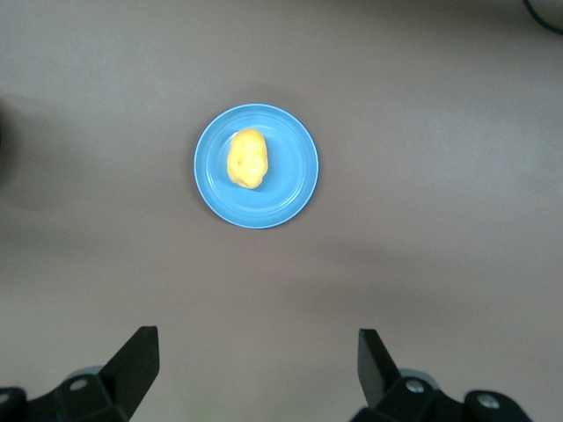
[INFO] the plate seen at [265, 207] up/down from approach axis (gripper frame): Up: 2.2 centimetres.
[INFO] tool tip to the plate seen at [265, 207] along axis: 40.7 centimetres.
